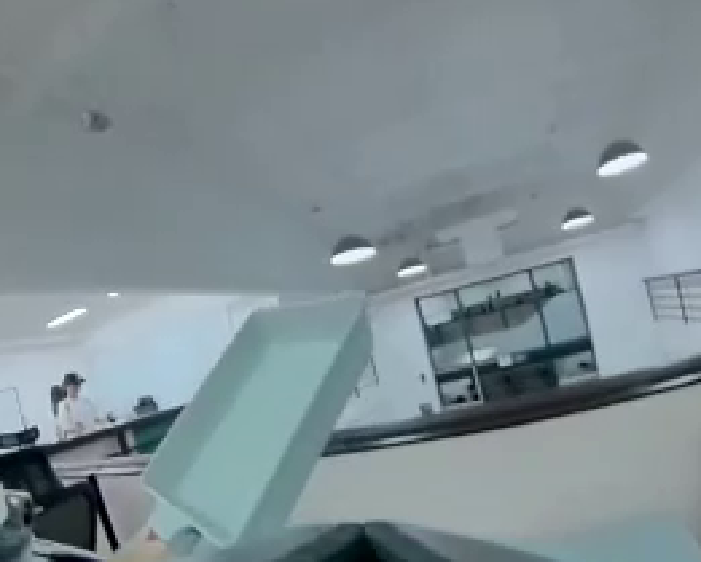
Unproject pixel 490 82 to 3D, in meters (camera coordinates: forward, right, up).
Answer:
(3.887, 1.418, 2.075)

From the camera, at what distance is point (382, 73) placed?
3549 millimetres

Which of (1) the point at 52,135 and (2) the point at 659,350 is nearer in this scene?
(1) the point at 52,135

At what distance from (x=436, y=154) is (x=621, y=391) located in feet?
15.896

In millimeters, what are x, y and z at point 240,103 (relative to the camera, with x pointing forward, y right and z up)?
(3478, -986, 1595)

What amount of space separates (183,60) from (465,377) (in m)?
7.114

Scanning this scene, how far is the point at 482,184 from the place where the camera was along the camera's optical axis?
20.216 feet

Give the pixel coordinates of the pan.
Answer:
(256, 404)

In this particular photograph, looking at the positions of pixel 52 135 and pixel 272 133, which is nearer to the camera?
pixel 52 135

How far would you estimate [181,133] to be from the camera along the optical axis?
3.582 m

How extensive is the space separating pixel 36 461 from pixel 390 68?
3.752 metres

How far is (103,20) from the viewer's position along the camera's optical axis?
2.230m

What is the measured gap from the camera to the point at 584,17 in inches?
120.89

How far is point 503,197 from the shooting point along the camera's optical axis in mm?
6725

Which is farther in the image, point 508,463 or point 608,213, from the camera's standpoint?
point 608,213

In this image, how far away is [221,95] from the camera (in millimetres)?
3310

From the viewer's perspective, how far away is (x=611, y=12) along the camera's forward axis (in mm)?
2992

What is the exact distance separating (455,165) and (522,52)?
6.764 ft
